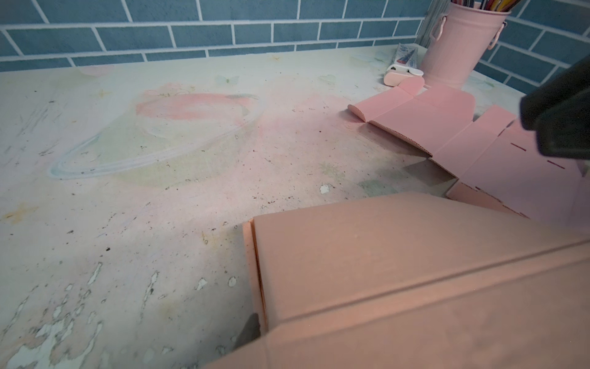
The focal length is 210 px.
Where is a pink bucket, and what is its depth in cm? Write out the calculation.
Pixel: (466, 29)
Edges: (432, 28), (481, 55)
Apparent size = √((481 − 432)² + (55 − 28)²) = 56 px
Real size ≈ 9.7 cm
Depth = focal length × real size ÷ apparent size = 210 × 9.7 ÷ 56 = 36.4 cm
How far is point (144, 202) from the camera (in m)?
0.206
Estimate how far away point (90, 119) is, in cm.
28.6
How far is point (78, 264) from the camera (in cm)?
16.6
